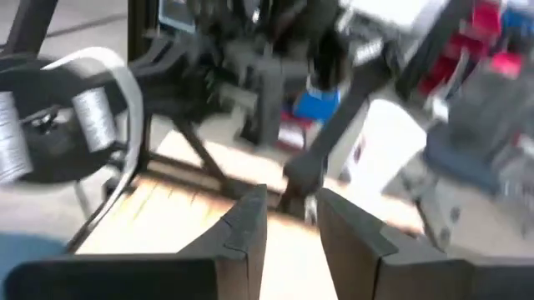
> How far away from the fingertips is the small black reel @ column 58, row 126? Tell me briefly.
Close to 13.2 centimeters.
